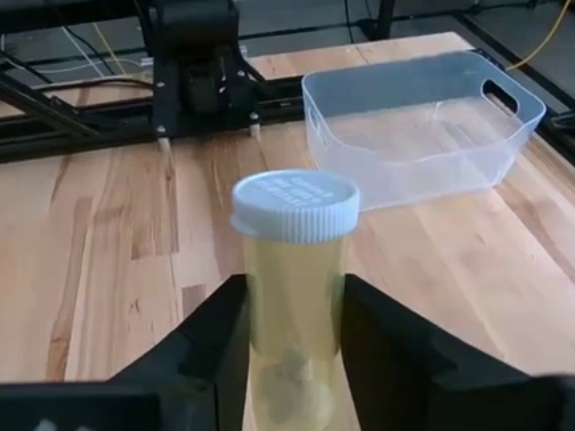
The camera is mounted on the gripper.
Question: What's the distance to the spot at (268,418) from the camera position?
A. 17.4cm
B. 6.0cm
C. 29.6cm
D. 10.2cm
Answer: D.

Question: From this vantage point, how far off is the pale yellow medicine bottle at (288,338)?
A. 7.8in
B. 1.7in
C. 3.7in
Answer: C.

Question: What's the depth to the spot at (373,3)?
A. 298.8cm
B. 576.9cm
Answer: A.

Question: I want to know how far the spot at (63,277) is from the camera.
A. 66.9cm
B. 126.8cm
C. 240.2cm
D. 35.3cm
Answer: D.

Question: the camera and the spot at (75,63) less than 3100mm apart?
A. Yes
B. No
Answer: A.

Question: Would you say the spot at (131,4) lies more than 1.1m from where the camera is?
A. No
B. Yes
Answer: A.

